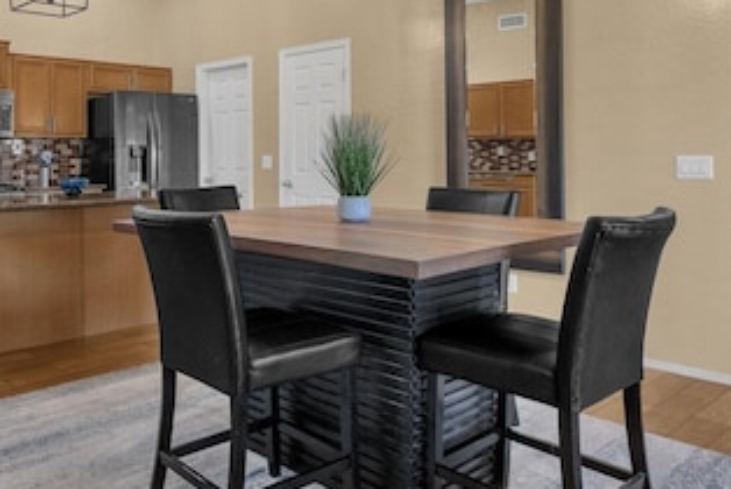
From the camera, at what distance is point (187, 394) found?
327cm

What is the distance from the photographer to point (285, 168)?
576cm

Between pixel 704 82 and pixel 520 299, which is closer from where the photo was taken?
pixel 704 82

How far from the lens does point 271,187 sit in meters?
5.92

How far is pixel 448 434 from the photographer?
2.30m

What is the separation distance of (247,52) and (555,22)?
9.41ft

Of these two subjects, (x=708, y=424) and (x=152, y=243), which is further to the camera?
(x=708, y=424)

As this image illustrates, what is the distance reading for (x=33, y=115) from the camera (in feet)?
19.1

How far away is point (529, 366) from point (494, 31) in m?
2.89

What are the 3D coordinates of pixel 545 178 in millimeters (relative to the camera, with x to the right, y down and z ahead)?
(999, -396, 4111)

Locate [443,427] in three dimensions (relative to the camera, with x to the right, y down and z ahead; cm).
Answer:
(22, 54, 226)

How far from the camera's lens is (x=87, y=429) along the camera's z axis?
285 centimetres

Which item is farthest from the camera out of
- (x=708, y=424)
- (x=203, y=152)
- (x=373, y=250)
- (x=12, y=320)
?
(x=203, y=152)

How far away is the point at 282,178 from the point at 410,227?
3508 mm

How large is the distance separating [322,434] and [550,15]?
274 centimetres

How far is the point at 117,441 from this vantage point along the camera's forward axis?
109 inches

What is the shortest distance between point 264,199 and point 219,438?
3.94 metres

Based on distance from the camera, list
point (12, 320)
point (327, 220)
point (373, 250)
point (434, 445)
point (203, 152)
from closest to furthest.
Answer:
point (373, 250) → point (434, 445) → point (327, 220) → point (12, 320) → point (203, 152)

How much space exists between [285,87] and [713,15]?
3.15 m

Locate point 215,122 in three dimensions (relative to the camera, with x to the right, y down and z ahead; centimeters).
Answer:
(-144, -116, 642)

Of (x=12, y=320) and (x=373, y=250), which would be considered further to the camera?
(x=12, y=320)

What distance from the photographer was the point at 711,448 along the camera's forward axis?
9.81ft

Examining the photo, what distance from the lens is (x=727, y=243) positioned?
3637 mm
